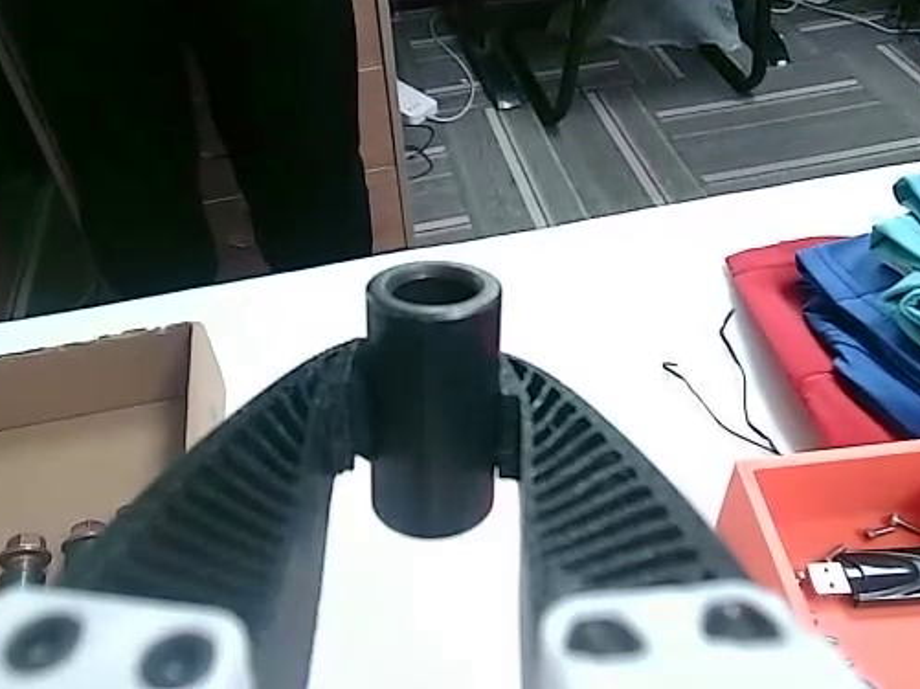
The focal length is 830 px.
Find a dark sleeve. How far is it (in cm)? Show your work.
Position in the image: (434, 395)
Edges: (435, 261), (435, 537)
Size in the image = 537 − 261 = 276 px
Actual size ≈ 4.7 cm
Distance = focal length × actual size / size in the image = 830 × 4.7 / 276 = 14.1 cm
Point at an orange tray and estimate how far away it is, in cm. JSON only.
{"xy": [755, 526], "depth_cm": 30.1}
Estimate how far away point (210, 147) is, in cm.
115.0
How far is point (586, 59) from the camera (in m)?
1.80
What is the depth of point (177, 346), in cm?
39.3
